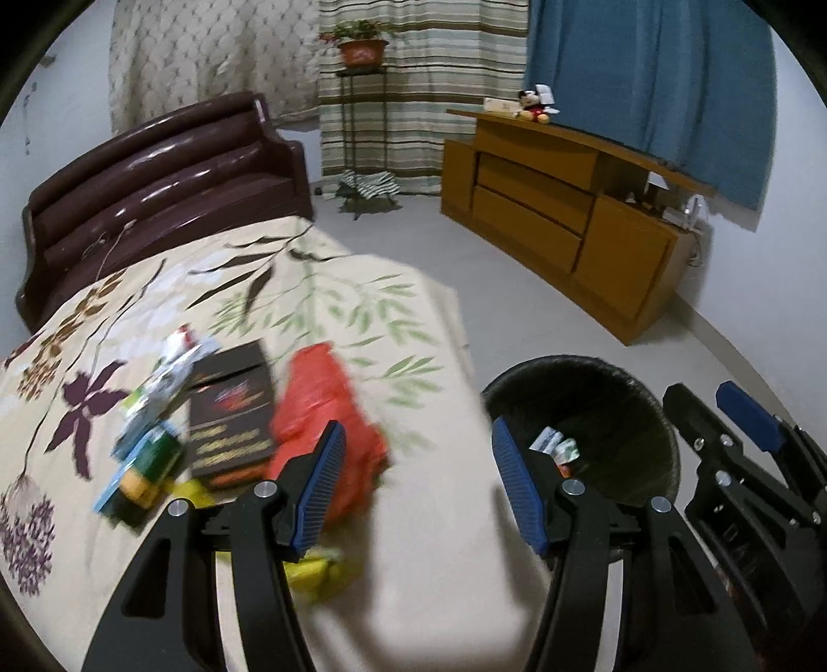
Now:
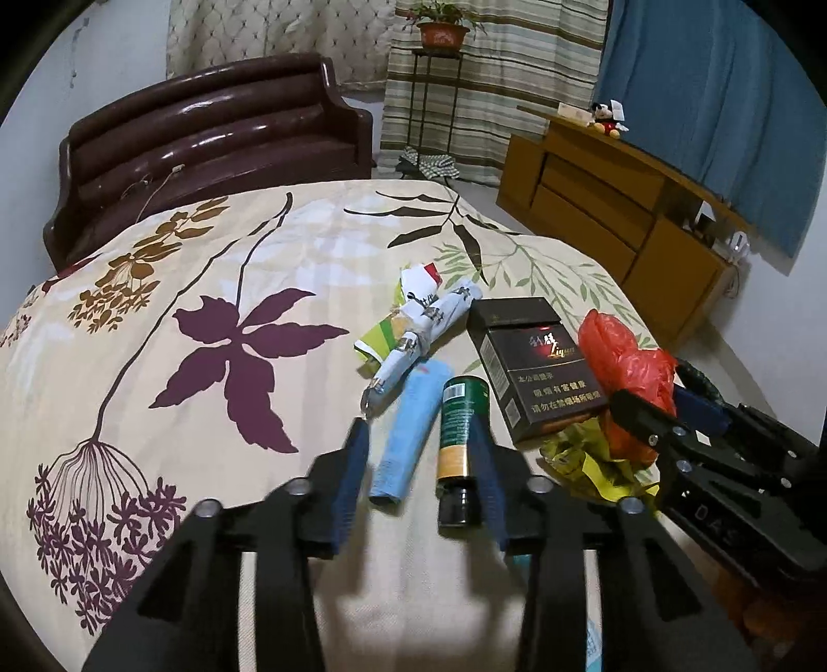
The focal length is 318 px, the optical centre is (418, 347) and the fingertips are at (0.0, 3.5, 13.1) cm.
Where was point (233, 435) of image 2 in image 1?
[72, 469]
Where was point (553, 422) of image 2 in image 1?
[218, 476]
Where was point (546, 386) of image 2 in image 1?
[215, 440]
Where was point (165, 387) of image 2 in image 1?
[51, 439]
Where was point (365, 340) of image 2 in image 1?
[126, 403]
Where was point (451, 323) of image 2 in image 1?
[183, 381]
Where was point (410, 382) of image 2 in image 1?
[143, 435]
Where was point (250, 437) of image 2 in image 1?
[78, 470]
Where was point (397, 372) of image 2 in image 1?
[132, 428]
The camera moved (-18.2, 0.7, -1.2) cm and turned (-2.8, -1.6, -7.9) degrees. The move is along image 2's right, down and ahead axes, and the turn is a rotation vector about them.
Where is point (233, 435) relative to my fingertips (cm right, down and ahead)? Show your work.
In image 1: (72, 469)
Lens distortion: too large to triangulate
Estimated depth ≈ 13.7 cm
Right of the camera ≈ -9.4 cm
Down from the camera ≈ 4.5 cm
Offset = (right, down, depth) − fingertips = (-9.4, 4.5, 13.7) − (0.0, 3.5, 13.1) = (-9.4, 1.0, 0.6) cm
Would closing now pinch that exact spot? no
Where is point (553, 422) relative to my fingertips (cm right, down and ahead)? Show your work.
In image 1: (218, 476)
Lens distortion: too large to triangulate
Estimated depth ≈ 14.3 cm
Right of the camera ≈ 6.6 cm
Down from the camera ≈ 3.6 cm
Offset = (right, down, depth) − fingertips = (6.6, 3.6, 14.3) − (0.0, 3.5, 13.1) = (6.6, 0.1, 1.2) cm
Would closing now pinch that exact spot? no
